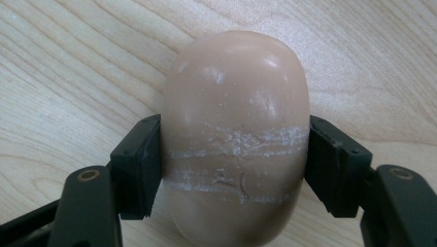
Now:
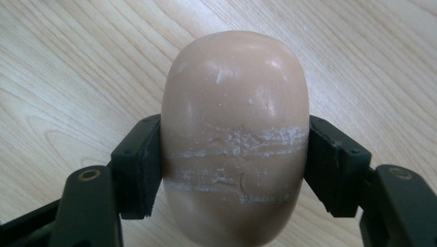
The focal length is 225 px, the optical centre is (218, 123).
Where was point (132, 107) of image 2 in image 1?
[42, 73]
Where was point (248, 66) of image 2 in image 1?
moved
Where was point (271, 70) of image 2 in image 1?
moved
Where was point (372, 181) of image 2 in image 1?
on the gripper
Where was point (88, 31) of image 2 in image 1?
out of view
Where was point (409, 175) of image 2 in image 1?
on the gripper
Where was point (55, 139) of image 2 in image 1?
out of view
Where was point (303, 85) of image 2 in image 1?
moved
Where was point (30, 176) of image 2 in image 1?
out of view
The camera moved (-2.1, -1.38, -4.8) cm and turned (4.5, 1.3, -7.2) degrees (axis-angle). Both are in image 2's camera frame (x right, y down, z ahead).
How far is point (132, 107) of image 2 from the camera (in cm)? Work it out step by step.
In image 1: (42, 73)
Lens distortion: small
Corrected for the turn = (42, 73) rotated by (-4.5, -1.3, 7.2) degrees = (44, 69)
Disparity in x = 44 - 132 = -88 px
Pixels from centre = 44 - 218 = -174 px
Depth = (focal length * move right - pixels from centre * move ahead) / disparity = (225 * (-2.1) - (-174) * (-4.8)) / (-88) = (-472.5 - 835.2) / (-88) = -1307.7 / (-88) = 14.9 cm
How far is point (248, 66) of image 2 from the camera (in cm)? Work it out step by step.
In image 1: it moved, so can't triangulate
Depth: about 7.5 cm
